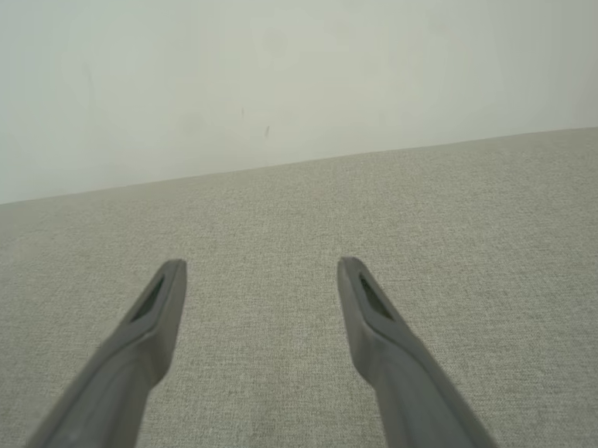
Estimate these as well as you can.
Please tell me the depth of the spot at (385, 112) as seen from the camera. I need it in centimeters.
59.4 cm

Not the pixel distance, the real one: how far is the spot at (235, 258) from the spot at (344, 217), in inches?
3.8 in

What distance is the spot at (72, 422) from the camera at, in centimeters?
5.8 cm

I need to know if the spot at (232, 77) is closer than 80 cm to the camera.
yes

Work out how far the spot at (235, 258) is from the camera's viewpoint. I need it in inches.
11.5 in

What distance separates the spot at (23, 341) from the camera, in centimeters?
24.7 cm

